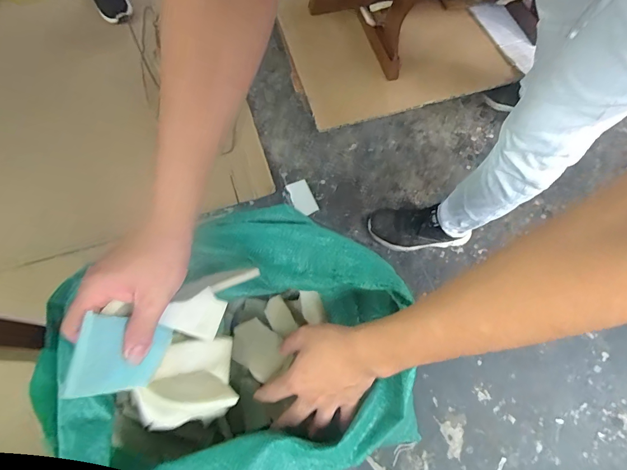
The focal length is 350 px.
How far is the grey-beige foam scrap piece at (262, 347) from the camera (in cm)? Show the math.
Edge pixels: (235, 328), (281, 368)
Actual span ≈ 8.3 cm
Span in pixels = √((281 - 235)² + (368 - 328)²) = 61 px
Depth = focal length · actual span / span in pixels = 350 · 8.3 / 61 = 47.6 cm
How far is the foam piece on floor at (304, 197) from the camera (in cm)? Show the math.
Edge pixels: (293, 182), (309, 215)
Actual span ≈ 10.8 cm
Span in pixels = √((309 - 293)² + (215 - 182)²) = 37 px
Depth = focal length · actual span / span in pixels = 350 · 10.8 / 37 = 102.2 cm
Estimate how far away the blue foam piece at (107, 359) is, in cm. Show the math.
Edge pixels: (60, 397), (172, 330)
Actual span ≈ 12.2 cm
Span in pixels = √((172 - 60)² + (397 - 330)²) = 131 px
Depth = focal length · actual span / span in pixels = 350 · 12.2 / 131 = 32.6 cm
